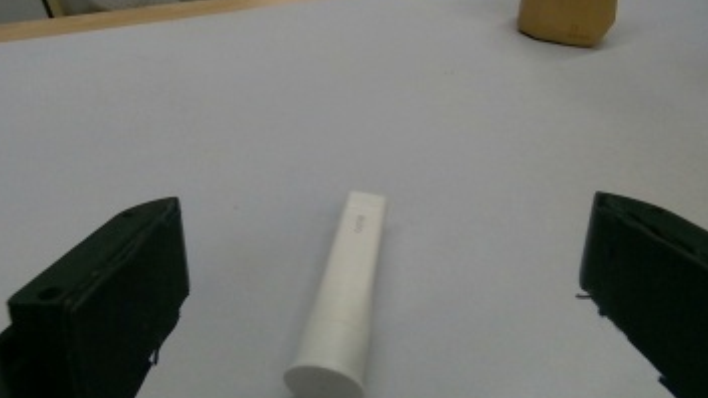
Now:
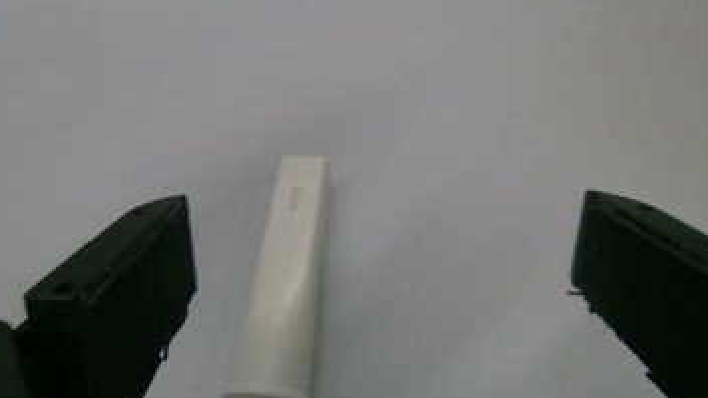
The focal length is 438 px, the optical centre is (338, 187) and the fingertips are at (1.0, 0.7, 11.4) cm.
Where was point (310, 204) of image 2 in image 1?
[373, 228]
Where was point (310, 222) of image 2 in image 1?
[373, 243]
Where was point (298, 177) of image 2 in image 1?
[363, 209]
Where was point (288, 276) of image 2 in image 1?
[353, 281]
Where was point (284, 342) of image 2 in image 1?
[344, 330]
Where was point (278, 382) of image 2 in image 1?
[338, 362]
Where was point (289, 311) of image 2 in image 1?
[351, 307]
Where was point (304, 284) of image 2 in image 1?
[366, 288]
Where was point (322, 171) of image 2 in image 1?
[383, 207]
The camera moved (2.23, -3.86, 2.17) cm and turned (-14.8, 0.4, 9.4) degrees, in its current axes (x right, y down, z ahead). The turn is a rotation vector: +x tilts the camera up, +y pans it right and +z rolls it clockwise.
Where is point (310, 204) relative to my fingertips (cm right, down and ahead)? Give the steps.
Same point in image 1: (373, 228)
Lens distortion: small
Without the rotation = (373, 228) rotated by (14.8, -0.4, -9.4) degrees = (367, 108)
Parallax in y = 108 - 204 = -96 px
Pixels from centre = 108 - 187 = -79 px
Depth = (focal length * move down - pixels from centre * move ahead) / parallax = (438 * (-3.86) - (-79) * 2.17) / (-96) = (-1690.68 - (-171.43)) / (-96) = -1519.25 / (-96) = 15.8 cm
Right of the camera = (x - centre x) * depth / focal length = (310 - 338) * 15.8 / 438 = -1.0 cm
Down from the camera = (y - centre y) * depth / focal length = (204 - 187) * 15.8 / 438 = 0.6 cm
Offset = (right, down, depth) - fingertips = (-1.0, 0.6, 15.8) - (1.0, 0.7, 11.4) = (-2.0, -0.1, 4.4) cm
Between the fingers? no
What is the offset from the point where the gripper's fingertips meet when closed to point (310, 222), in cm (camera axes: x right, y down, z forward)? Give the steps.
Same point in image 1: (373, 243)
Lens distortion: small
Without the rotation = (373, 243) rotated by (14.8, -0.4, -9.4) degrees = (369, 123)
Parallax in y = 123 - 222 = -99 px
Pixels from centre = 123 - 187 = -64 px
Depth = (focal length * move down - pixels from centre * move ahead) / parallax = (438 * (-3.86) - (-64) * 2.17) / (-99) = (-1690.68 - (-138.88)) / (-99) = -1551.8 / (-99) = 15.7 cm
Right of the camera = (x - centre x) * depth / focal length = (310 - 338) * 15.7 / 438 = -1.0 cm
Down from the camera = (y - centre y) * depth / focal length = (222 - 187) * 15.7 / 438 = 1.3 cm
Offset = (right, down, depth) - fingertips = (-1.0, 1.3, 15.7) - (1.0, 0.7, 11.4) = (-2.0, 0.6, 4.3) cm
Between the fingers? no
